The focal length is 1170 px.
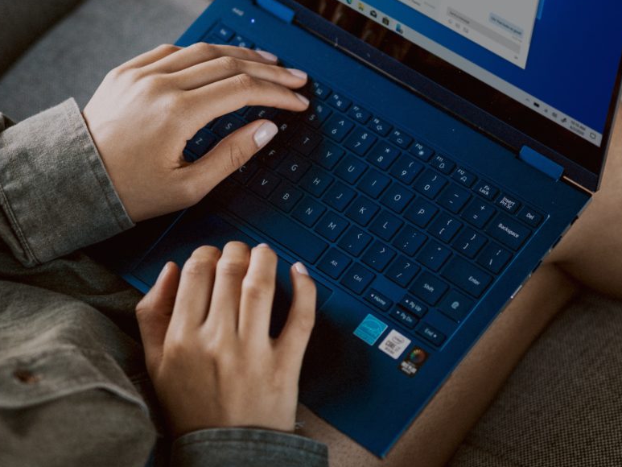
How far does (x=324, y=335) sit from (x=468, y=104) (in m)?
0.21

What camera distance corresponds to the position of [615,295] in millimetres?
1007

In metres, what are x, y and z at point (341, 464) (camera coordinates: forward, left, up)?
(0.87, -0.02, -0.17)

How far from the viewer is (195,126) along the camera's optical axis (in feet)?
2.89

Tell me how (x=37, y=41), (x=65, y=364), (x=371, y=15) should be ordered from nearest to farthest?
(x=65, y=364)
(x=371, y=15)
(x=37, y=41)

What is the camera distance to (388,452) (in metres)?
0.83

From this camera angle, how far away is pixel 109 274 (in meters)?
0.94

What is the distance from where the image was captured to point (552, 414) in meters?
0.92

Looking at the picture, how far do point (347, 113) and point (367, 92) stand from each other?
0.08 feet

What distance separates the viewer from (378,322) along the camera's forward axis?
33.8 inches

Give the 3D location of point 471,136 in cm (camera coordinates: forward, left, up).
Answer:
(90, -12, 7)

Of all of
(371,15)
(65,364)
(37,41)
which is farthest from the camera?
(37,41)

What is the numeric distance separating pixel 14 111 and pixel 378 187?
394 mm

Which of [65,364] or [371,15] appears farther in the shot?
[371,15]

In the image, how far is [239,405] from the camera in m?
0.79

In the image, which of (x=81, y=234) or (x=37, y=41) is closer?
(x=81, y=234)

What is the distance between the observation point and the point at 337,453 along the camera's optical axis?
34.4 inches

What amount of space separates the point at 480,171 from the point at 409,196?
0.19ft

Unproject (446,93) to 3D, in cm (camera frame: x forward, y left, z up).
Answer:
(90, -11, 11)

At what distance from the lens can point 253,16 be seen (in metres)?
0.99

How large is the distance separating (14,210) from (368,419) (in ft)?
0.98
